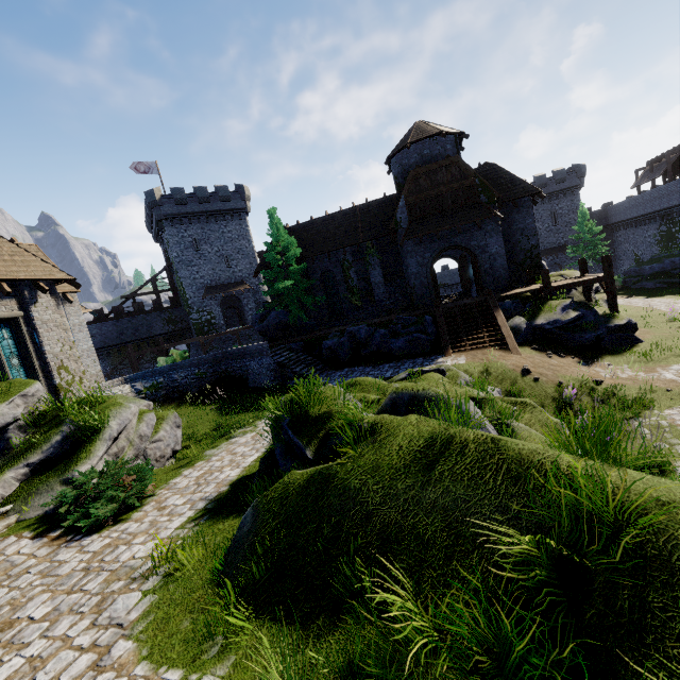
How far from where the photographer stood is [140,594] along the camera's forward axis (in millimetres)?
4750

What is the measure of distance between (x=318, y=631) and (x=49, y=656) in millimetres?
3334

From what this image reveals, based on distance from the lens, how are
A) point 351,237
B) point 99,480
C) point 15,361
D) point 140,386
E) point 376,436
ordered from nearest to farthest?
point 376,436, point 99,480, point 15,361, point 140,386, point 351,237

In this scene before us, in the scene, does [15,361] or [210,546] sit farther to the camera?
[15,361]

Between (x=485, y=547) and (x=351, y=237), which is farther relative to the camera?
(x=351, y=237)

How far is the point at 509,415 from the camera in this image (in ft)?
27.0

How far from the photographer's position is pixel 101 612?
15.0 feet

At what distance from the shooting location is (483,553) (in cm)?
335

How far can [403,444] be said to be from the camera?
4.75 metres

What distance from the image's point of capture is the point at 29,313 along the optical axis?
47.2ft

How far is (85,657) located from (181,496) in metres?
3.95

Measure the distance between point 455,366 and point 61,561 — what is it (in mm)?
13974

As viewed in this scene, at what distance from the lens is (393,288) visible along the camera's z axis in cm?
2661

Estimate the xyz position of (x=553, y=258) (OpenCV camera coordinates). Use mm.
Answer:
(32483, -12394, 51844)

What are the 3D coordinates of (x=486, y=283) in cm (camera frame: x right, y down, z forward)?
(948, -369, 2206)

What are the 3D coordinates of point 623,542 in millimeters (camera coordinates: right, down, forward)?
(2287, 1635, 2746)

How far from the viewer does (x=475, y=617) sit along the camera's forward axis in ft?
9.87

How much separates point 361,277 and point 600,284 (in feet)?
50.4

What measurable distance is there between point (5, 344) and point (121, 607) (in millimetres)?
14211

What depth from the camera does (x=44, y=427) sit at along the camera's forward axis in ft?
30.3

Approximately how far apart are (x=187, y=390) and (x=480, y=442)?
19.6 metres

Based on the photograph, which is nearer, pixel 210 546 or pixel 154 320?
pixel 210 546

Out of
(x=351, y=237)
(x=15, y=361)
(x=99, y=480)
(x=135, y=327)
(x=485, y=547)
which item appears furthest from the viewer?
(x=135, y=327)
